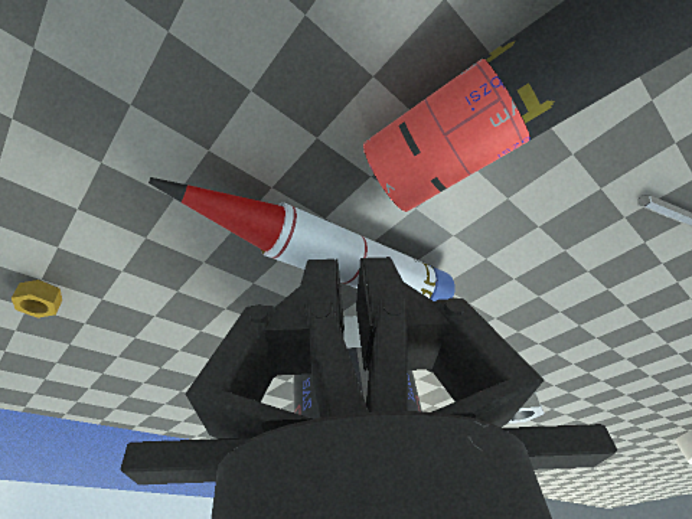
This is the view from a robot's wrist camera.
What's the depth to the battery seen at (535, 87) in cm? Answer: Close to 8.0 centimetres.
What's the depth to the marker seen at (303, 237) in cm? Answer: Close to 11.1 centimetres.
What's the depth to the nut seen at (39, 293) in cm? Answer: Close to 12.9 centimetres.
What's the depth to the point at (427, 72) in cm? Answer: Close to 9.5 centimetres.
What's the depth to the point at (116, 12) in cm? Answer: Close to 7.6 centimetres.
